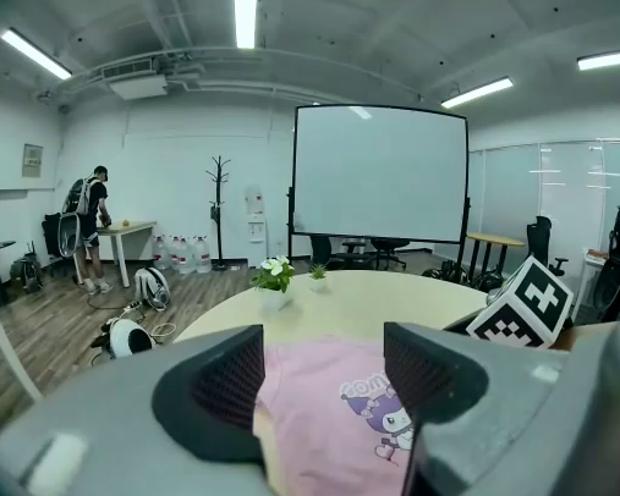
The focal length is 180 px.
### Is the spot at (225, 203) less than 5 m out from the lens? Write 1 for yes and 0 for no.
1

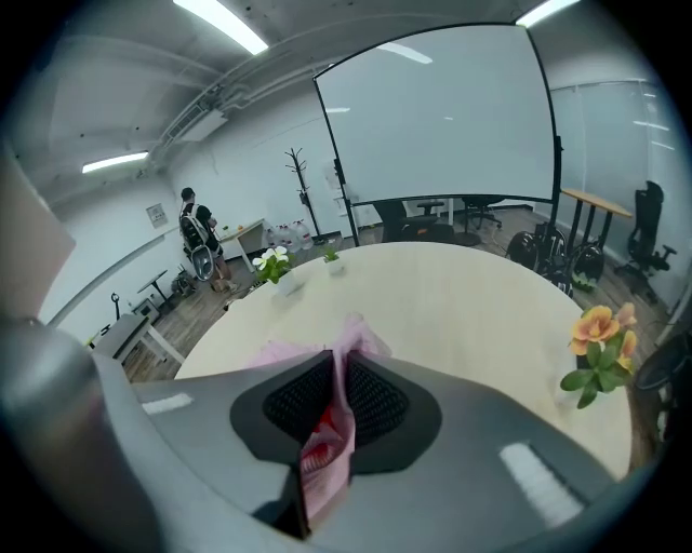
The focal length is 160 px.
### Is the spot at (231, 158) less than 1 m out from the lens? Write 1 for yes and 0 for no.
0

